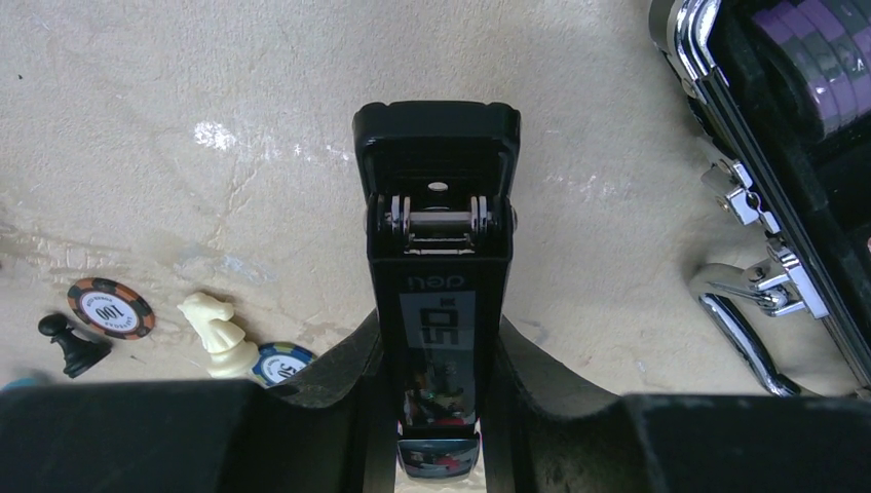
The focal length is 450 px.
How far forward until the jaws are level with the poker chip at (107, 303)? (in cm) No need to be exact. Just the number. 5
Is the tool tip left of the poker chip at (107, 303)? no
